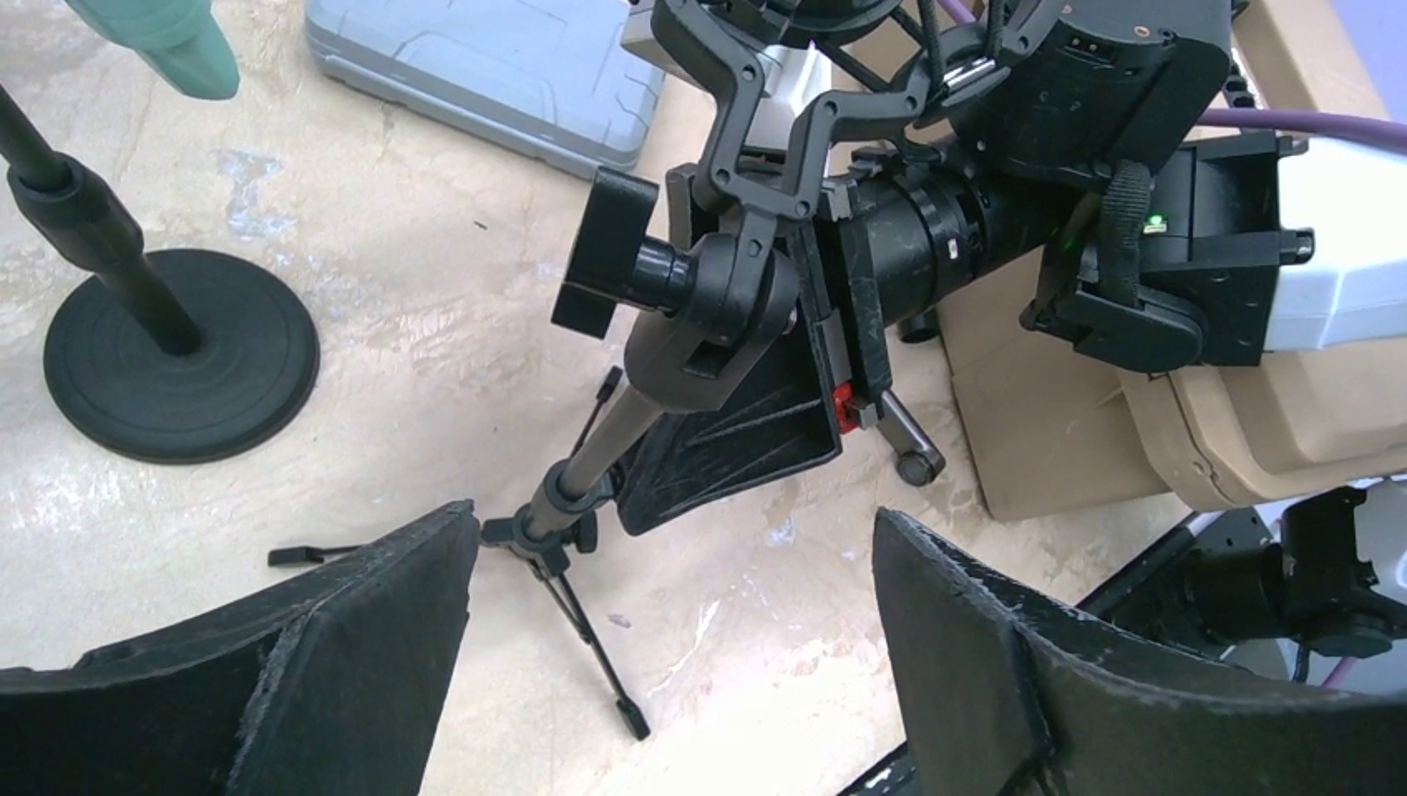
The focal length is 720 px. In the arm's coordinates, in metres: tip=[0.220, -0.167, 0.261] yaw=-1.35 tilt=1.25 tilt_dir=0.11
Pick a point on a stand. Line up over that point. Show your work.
Stand: pixel (183, 335)
Going straight down, the gripper lands at: (539, 627)
Offset right in the image ≈ -0.177 m
Offset up in the image ≈ 0.118 m
Image right, in the arm's axes = (cos(yaw), sin(yaw)) = (cos(-1.35), sin(-1.35)) = (0.219, -0.976)
Image up, in the arm's axes = (-sin(yaw), cos(yaw)) = (0.976, 0.219)
Move = offset right × image right + offset up × image up = -0.177 × (0.219, -0.976) + 0.118 × (0.976, 0.219) = (0.076, 0.199) m
New position = tip + move = (0.220, -0.167) + (0.076, 0.199) = (0.296, 0.032) m
Distance to move = √(0.076² + 0.199²) = 0.213 m
Lined up already (within 0.02 m)? 0.213 ≥ 0.02, so no
